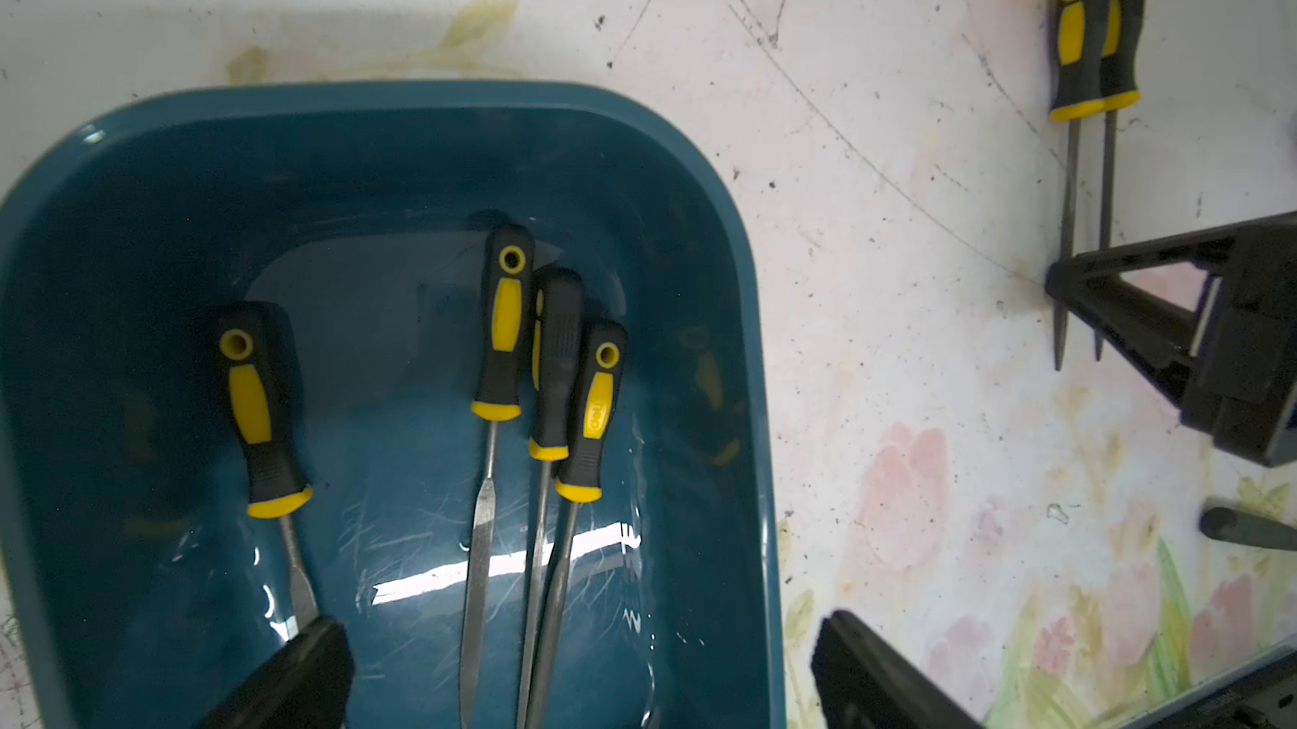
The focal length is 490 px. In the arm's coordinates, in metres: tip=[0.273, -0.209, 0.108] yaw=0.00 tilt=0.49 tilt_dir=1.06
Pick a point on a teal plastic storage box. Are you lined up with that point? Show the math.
Teal plastic storage box: pixel (746, 318)
Where the gripper would land: (520, 497)
Error right in the image ~ 0.051 m
Error up in the image ~ 0.060 m
Image right, in the arm's axes = (cos(yaw), sin(yaw)) = (cos(0.00), sin(0.00)) = (1.000, 0.000)
Image up, in the arm's axes = (-sin(yaw), cos(yaw)) = (0.000, 1.000)
Move = error right * image right + error up * image up = 0.051 * (1.000, 0.000) + 0.060 * (0.000, 1.000) = (0.051, 0.060) m
Goal = tip + move = (0.273, -0.209) + (0.051, 0.060) = (0.324, -0.149) m
Distance to move = sqrt(0.051**2 + 0.060**2) = 0.079 m
Lined up (within 0.02 m)? 0.079 >= 0.02, so no
